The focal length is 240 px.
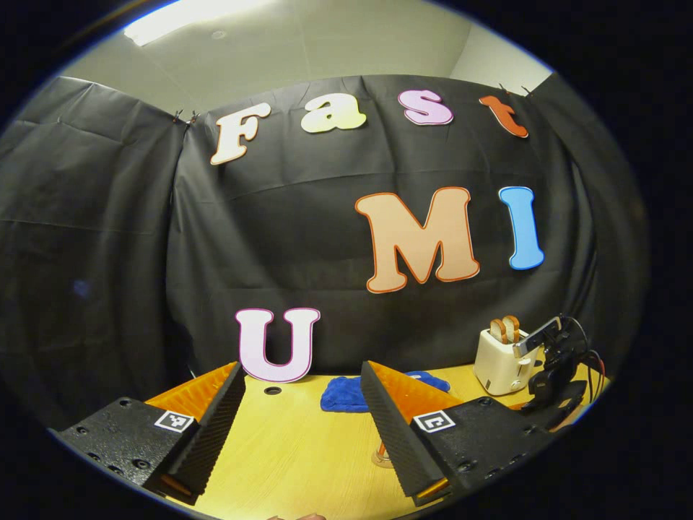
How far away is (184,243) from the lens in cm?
69.8

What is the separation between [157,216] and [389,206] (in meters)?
0.849

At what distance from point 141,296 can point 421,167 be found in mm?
1071

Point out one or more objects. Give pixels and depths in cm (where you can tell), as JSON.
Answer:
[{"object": "worktop", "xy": [290, 463]}, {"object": "blue towel", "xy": [349, 393], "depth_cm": 51.0}]

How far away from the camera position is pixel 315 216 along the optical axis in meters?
0.675

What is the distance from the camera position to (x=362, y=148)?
677 mm

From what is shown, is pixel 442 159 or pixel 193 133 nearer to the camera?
pixel 442 159

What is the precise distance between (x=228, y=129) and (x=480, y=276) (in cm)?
120.1

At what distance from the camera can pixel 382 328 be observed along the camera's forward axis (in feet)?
2.159

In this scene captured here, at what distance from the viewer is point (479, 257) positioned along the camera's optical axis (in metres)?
0.624

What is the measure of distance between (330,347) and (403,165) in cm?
67.8

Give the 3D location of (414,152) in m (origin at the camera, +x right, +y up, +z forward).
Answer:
(0.235, 0.388, 0.653)

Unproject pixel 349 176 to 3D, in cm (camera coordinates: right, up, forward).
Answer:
(1.6, 29.1, 67.2)

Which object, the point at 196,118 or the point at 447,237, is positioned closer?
the point at 447,237

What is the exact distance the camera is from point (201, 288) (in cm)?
70.5

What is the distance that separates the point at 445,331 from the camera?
642 millimetres

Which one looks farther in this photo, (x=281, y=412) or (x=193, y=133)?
(x=193, y=133)

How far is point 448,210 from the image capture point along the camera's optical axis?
24.50 inches
